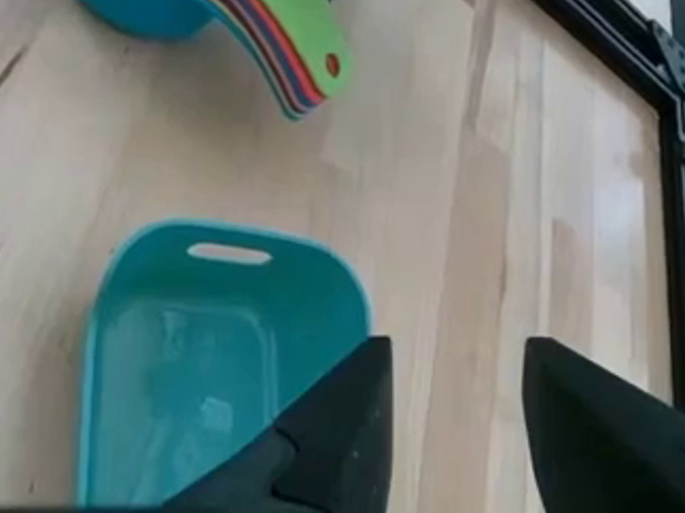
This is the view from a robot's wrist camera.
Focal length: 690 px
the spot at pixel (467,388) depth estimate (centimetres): 38.2
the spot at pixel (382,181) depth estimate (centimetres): 39.0
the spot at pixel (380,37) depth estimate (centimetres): 42.5
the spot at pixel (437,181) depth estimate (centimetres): 41.7
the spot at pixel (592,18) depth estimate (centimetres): 56.8
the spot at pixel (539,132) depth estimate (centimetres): 49.8
